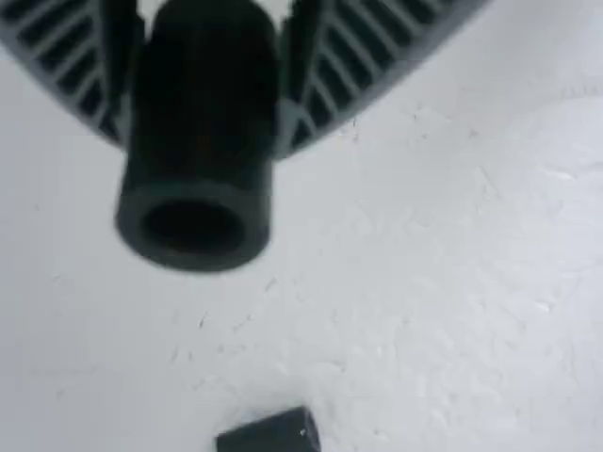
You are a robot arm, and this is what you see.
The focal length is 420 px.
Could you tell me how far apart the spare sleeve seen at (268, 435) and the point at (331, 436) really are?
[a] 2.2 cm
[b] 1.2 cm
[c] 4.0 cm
[c]
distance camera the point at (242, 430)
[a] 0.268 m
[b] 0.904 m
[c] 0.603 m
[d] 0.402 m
[a]
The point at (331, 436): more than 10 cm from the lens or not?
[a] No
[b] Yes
[b]
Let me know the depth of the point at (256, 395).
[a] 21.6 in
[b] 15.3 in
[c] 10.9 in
[c]
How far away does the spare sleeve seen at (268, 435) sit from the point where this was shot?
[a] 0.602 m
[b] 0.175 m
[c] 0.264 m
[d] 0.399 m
[c]
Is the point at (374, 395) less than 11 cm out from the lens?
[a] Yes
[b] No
[b]
